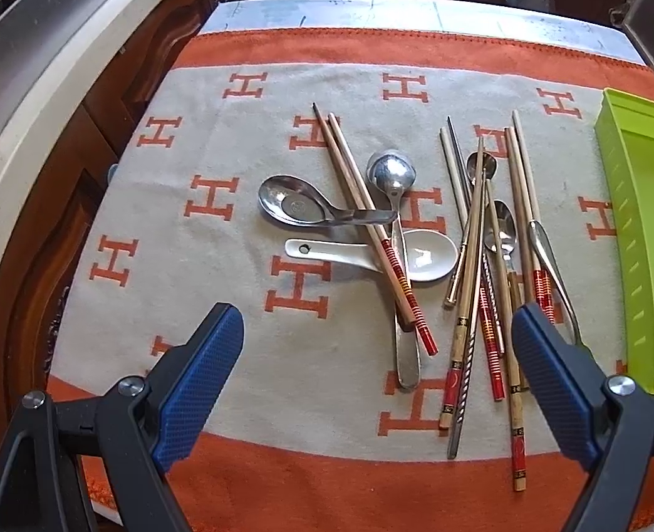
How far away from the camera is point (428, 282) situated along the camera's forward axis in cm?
27.4

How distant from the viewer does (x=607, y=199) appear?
28.1 cm

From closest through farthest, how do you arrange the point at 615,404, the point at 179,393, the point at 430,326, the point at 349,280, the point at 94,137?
the point at 615,404 → the point at 179,393 → the point at 430,326 → the point at 349,280 → the point at 94,137

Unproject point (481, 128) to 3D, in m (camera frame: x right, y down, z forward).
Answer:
(0.146, -0.128, 0.327)

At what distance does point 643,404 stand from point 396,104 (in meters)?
0.347

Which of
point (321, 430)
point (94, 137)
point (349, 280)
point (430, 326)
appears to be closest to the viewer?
point (321, 430)

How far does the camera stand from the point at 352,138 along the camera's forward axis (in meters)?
0.336

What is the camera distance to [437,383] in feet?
0.800

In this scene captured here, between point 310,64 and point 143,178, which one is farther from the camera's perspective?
point 310,64

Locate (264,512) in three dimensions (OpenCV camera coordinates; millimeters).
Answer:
(-47, 167, 219)

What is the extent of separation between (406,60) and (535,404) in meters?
0.365

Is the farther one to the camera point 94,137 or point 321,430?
point 94,137

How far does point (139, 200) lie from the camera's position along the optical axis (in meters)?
0.332

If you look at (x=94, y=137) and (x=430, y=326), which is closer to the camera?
(x=430, y=326)

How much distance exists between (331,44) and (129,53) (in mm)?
269

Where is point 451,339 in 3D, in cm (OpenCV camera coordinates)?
(8.4, 5.3, 25.5)

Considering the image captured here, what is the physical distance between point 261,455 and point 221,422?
0.117 feet

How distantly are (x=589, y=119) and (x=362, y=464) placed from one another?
1.289 feet

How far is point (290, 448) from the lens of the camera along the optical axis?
23.7 cm

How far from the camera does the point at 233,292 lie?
287 mm

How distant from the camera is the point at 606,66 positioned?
35.5 cm

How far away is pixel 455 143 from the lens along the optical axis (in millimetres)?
320

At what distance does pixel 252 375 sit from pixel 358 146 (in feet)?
0.699
